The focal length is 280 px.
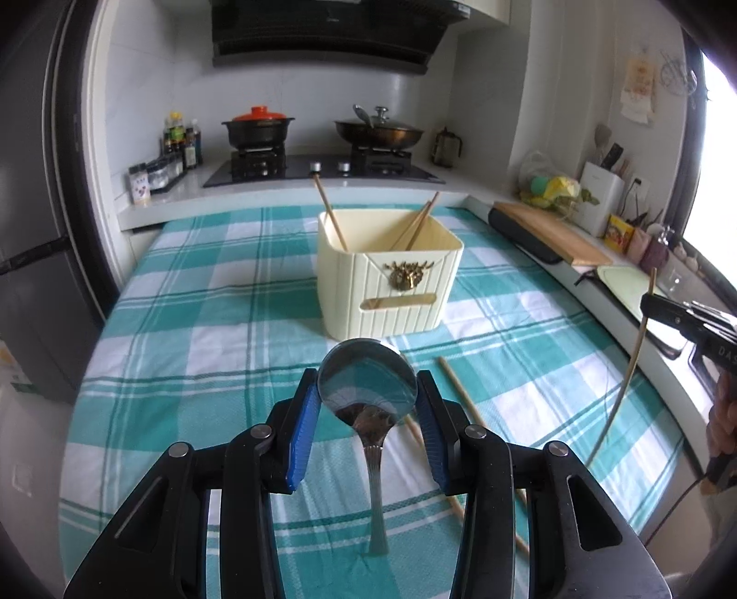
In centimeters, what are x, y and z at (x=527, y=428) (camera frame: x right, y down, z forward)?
(18.5, 14.2, 26.7)

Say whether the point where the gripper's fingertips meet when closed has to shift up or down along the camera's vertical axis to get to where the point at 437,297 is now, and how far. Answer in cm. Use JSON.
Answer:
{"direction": "up", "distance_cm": 4.4}

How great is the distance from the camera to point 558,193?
732 millimetres

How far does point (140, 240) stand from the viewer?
23.19 inches

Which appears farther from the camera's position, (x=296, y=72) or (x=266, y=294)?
(x=296, y=72)

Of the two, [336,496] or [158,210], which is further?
[158,210]

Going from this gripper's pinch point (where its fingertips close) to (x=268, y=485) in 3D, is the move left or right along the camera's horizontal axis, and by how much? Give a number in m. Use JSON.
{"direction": "left", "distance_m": 0.027}

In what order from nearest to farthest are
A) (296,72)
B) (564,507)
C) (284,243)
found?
(564,507)
(284,243)
(296,72)

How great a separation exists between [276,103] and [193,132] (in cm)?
36.0

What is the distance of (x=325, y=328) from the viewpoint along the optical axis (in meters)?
0.37

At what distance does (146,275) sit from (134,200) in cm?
35.8

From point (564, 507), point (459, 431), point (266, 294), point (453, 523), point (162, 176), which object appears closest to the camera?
point (564, 507)

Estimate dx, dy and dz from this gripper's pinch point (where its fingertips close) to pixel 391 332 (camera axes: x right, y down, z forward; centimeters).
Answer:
(3.2, 0.0, 23.1)

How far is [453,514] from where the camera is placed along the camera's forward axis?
0.19 m

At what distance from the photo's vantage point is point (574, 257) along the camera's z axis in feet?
1.56

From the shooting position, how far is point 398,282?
311 millimetres

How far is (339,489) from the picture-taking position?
21.0cm

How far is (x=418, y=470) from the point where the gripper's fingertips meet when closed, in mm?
161

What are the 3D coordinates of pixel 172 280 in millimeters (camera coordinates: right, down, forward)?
(-339, -43, 412)

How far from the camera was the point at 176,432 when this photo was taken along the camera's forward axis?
22.1 centimetres

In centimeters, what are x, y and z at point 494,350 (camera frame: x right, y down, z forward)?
(17.7, 6.3, 36.4)

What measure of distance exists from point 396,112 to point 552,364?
47.91 inches

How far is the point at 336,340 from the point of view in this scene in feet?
1.16

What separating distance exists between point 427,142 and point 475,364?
122.7 centimetres

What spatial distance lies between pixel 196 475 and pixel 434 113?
147.8 centimetres

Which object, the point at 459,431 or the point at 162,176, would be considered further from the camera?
the point at 162,176

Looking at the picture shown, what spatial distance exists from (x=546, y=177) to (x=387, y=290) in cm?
84.9
